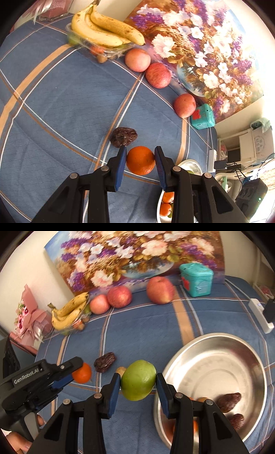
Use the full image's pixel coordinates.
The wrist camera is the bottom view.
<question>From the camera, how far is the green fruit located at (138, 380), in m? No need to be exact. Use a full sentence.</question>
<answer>The distance from the camera to the green fruit located at (138, 380) is 0.10 m.</answer>
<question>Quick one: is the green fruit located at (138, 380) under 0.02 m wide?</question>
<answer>no</answer>
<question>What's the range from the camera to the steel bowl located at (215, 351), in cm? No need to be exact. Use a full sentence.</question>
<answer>From where the picture was taken, the steel bowl located at (215, 351) is about 16 cm away.</answer>
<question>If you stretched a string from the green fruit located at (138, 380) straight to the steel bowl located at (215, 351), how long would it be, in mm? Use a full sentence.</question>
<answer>The green fruit located at (138, 380) and the steel bowl located at (215, 351) sit about 163 mm from each other.</answer>
